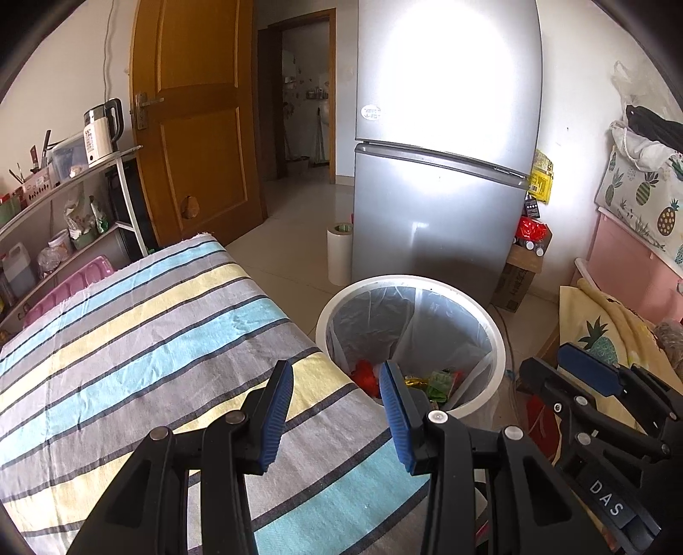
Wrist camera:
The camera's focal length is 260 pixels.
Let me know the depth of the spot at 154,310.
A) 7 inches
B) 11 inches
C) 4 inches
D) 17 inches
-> B
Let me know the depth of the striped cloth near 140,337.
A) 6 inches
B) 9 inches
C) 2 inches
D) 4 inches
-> B
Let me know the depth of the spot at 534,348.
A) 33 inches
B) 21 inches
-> A
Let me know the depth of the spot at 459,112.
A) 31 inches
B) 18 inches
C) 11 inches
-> B
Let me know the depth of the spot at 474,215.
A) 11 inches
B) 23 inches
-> B
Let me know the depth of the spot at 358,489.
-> 6 inches
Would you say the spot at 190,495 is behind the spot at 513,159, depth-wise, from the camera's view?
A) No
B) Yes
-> A
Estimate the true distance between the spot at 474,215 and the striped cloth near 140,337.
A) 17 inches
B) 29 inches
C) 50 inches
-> B
